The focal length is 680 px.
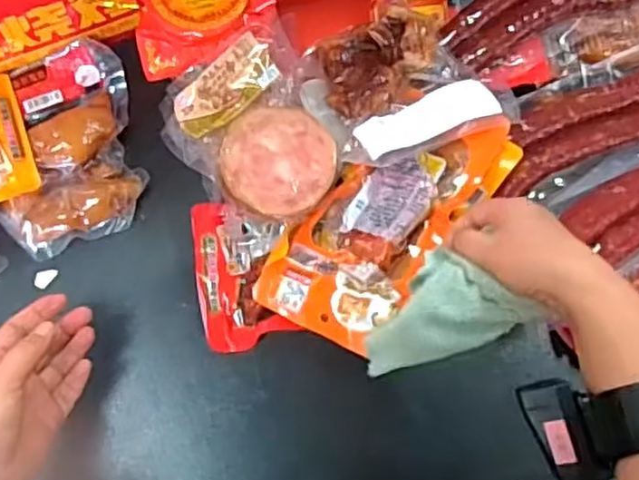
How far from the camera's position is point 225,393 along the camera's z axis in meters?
0.599

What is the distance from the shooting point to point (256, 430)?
0.598 m

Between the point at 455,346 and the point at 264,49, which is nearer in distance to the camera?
the point at 455,346

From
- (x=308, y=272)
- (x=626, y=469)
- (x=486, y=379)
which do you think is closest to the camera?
(x=626, y=469)

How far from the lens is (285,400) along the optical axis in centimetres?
60.8

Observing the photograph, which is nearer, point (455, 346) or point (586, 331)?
point (586, 331)

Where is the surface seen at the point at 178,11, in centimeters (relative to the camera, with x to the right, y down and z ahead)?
(-11.5, -18.6, 53.2)

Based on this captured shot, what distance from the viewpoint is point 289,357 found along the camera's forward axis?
24.11 inches

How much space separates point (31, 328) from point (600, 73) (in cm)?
51.4

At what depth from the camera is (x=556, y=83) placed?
595mm

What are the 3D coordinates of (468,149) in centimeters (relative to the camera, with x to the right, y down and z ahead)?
(12.2, -7.7, 57.2)

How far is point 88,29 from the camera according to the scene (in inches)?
23.65

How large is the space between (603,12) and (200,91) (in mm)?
356

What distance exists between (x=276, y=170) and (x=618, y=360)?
282 mm

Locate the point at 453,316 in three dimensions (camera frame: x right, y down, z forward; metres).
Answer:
(0.090, 0.051, 0.481)

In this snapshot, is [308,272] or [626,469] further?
[308,272]

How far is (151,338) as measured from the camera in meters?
0.602

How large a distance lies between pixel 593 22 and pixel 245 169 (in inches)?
13.07

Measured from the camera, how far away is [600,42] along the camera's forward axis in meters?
0.603

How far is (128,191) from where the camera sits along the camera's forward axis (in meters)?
0.604

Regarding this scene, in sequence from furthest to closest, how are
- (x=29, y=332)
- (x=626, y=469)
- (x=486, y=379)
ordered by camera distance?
(x=486, y=379) > (x=29, y=332) > (x=626, y=469)

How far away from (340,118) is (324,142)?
1.70 inches

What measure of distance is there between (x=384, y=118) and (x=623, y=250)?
0.722 ft
